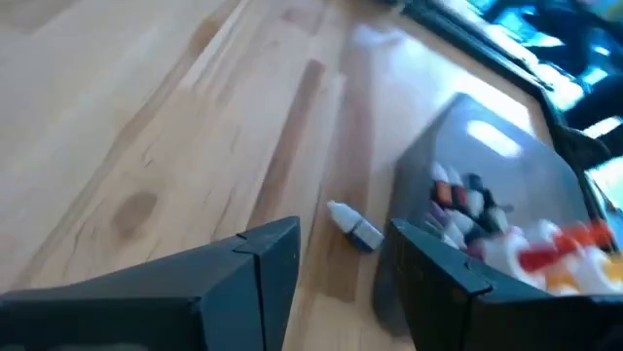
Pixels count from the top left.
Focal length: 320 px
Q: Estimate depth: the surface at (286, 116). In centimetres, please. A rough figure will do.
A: 28 centimetres
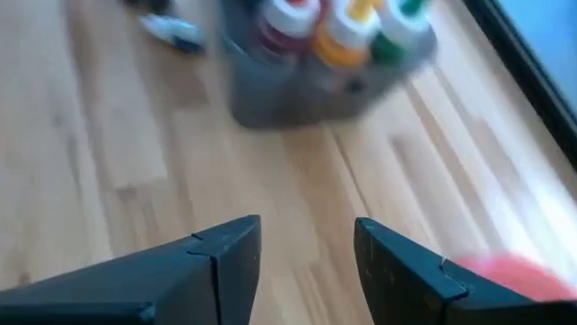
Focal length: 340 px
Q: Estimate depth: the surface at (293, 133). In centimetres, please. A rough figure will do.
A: 27 centimetres
